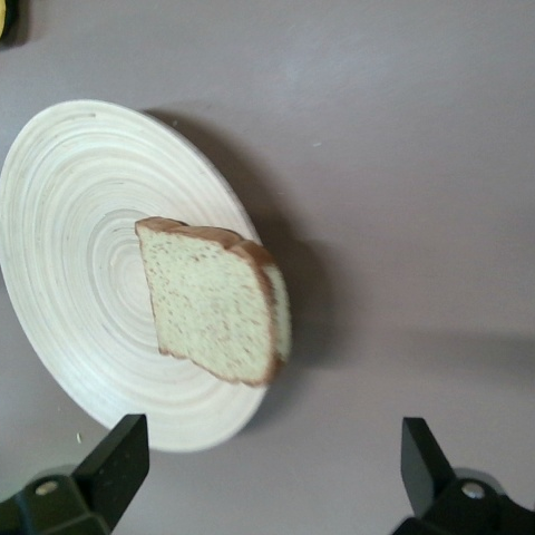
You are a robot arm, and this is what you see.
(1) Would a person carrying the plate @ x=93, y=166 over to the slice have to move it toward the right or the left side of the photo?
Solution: right
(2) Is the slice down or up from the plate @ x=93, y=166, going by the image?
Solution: down
